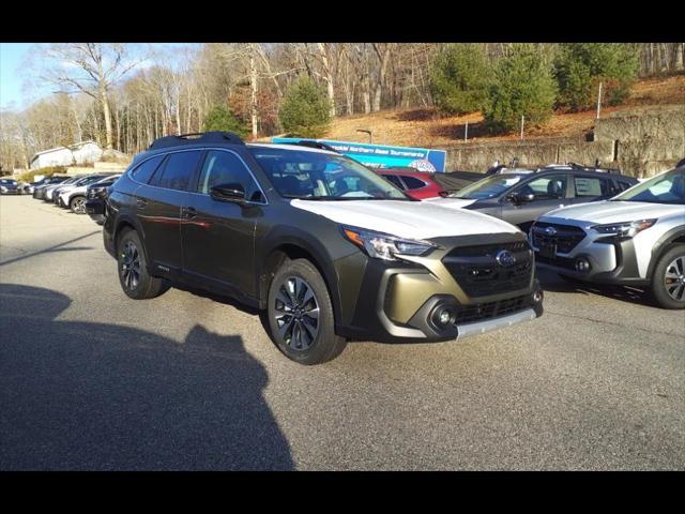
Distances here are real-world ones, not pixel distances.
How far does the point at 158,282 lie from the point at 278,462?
3865 millimetres

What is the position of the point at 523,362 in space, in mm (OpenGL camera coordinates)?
(1475, -857, -4312)

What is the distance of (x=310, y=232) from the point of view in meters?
3.96

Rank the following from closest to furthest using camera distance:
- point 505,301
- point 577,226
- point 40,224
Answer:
point 505,301 → point 577,226 → point 40,224

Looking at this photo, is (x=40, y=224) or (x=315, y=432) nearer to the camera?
(x=315, y=432)

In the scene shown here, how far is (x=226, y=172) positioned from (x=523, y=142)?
20.4 m

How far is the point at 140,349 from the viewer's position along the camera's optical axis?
14.9ft

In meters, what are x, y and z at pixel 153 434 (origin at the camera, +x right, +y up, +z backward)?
(-1.09, -1.03, -3.07)

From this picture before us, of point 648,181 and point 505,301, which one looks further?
point 648,181

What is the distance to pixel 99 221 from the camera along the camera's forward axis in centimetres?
1084

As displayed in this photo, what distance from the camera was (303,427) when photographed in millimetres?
3182

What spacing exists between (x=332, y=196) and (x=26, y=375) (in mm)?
2761

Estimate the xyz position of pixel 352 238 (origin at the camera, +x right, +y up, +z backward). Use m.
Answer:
(0.07, 0.13, -3.73)

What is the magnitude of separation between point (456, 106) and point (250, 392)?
31.8m

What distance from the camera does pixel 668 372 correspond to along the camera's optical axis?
13.6ft

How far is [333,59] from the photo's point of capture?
2324 inches

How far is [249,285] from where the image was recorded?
15.0 feet

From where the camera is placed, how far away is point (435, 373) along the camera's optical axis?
4074mm

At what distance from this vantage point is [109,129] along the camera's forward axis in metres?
61.0

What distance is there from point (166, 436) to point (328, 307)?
1.40 m

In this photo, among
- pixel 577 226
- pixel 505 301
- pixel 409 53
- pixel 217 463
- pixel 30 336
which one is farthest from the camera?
pixel 409 53

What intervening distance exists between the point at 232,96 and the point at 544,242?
155ft

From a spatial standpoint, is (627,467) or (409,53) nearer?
(627,467)
